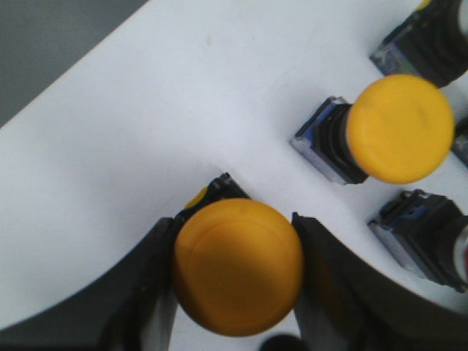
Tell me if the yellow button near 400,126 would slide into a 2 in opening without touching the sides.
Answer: Yep.
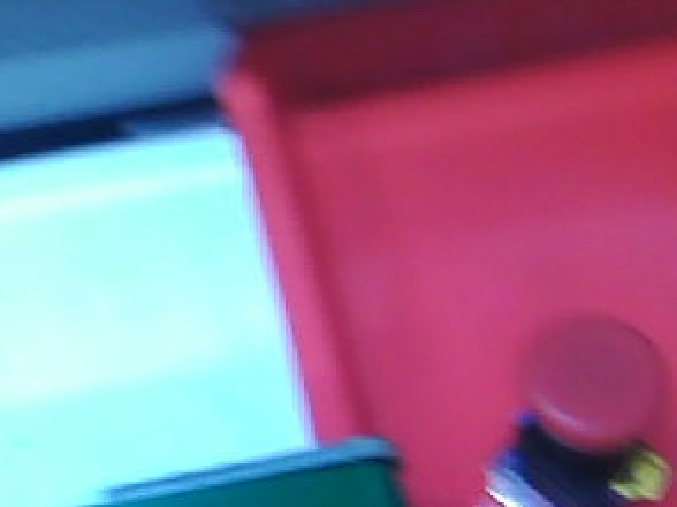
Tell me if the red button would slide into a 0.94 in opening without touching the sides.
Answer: Nope.
